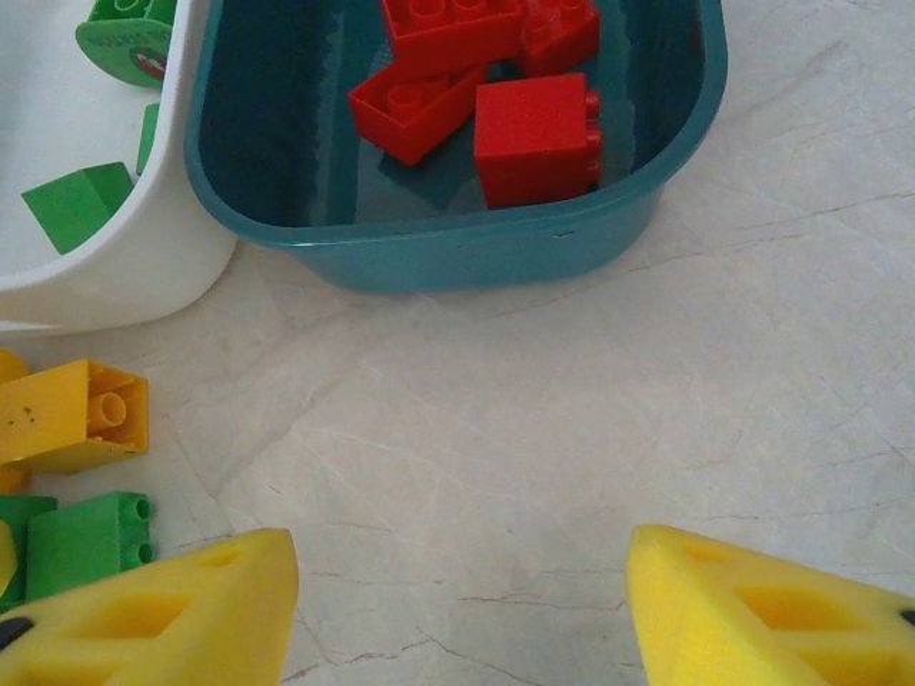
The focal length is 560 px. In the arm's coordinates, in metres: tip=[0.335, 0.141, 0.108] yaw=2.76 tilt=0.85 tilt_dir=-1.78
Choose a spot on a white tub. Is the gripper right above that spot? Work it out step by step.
White tub: pixel (72, 117)
Spot straight below the gripper: (519, 559)
Offset right in the picture: about -0.220 m
Offset up in the picture: about 0.219 m
Picture right, in the arm's axes = (cos(yaw), sin(yaw)) = (cos(2.76), sin(2.76)) = (-0.928, 0.372)
Picture up, in the arm's axes = (-sin(yaw), cos(yaw)) = (-0.372, -0.928)
Move = offset right * picture right + offset up * picture up = -0.220 * (-0.928, 0.372) + 0.219 * (-0.372, -0.928) = (0.123, -0.285) m
Target = tip + move = (0.335, 0.141) + (0.123, -0.285) = (0.458, -0.144) m
Distance to move = sqrt(0.123^2 + (-0.285)^2) = 0.310 m
Lined up (within 0.02 m)? 0.310 >= 0.02, so no
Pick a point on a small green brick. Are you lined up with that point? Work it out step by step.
Small green brick: pixel (75, 203)
Spot straight below the gripper: (519, 559)
Offset right in the picture: about -0.177 m
Offset up in the picture: about 0.143 m
Picture right, in the arm's axes = (cos(yaw), sin(yaw)) = (cos(2.76), sin(2.76)) = (-0.928, 0.372)
Picture up, in the arm's axes = (-sin(yaw), cos(yaw)) = (-0.372, -0.928)
Move = offset right * picture right + offset up * picture up = -0.177 * (-0.928, 0.372) + 0.143 * (-0.372, -0.928) = (0.111, -0.199) m
Target = tip + move = (0.335, 0.141) + (0.111, -0.199) = (0.446, -0.058) m
Distance to move = sqrt(0.111^2 + (-0.199)^2) = 0.228 m
Lined up (within 0.02 m)? 0.228 >= 0.02, so no
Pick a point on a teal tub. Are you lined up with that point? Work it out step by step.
Teal tub: pixel (280, 167)
Spot straight below the gripper: (519, 559)
Offset right in the picture: about -0.083 m
Offset up in the picture: about 0.147 m
Picture right, in the arm's axes = (cos(yaw), sin(yaw)) = (cos(2.76), sin(2.76)) = (-0.928, 0.372)
Picture up, in the arm's axes = (-sin(yaw), cos(yaw)) = (-0.372, -0.928)
Move = offset right * picture right + offset up * picture up = -0.083 * (-0.928, 0.372) + 0.147 * (-0.372, -0.928) = (0.022, -0.167) m
Target = tip + move = (0.335, 0.141) + (0.022, -0.167) = (0.357, -0.026) m
Distance to move = sqrt(0.022^2 + (-0.167)^2) = 0.168 m
Lined up (within 0.02 m)? 0.168 >= 0.02, so no
